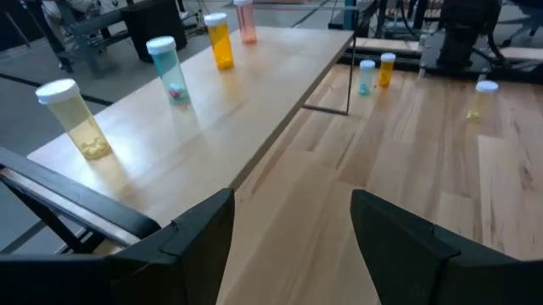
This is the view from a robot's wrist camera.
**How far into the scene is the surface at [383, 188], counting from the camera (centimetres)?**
36.2 cm

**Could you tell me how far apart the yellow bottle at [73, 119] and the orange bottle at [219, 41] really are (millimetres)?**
184 mm

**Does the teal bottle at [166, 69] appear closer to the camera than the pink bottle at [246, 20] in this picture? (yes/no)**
yes

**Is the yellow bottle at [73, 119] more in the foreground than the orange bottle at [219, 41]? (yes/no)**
yes

